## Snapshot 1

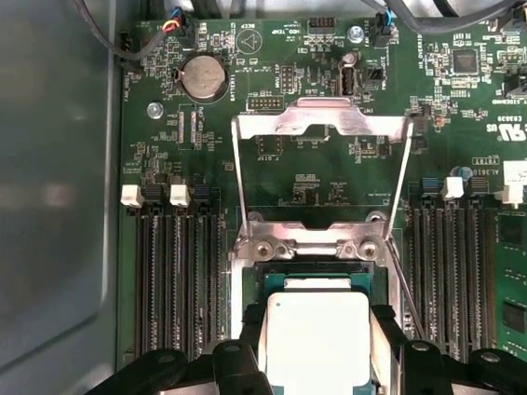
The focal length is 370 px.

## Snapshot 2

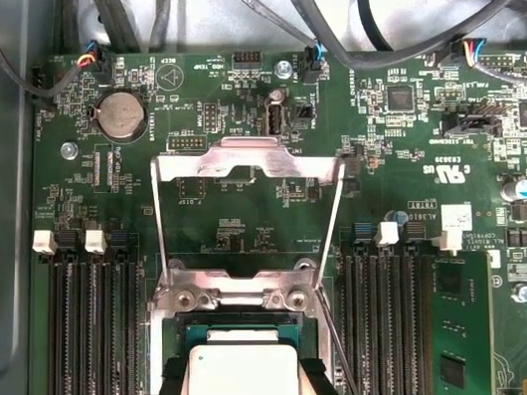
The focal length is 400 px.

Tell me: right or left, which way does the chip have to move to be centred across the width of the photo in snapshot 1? left
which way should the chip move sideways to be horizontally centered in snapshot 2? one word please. left
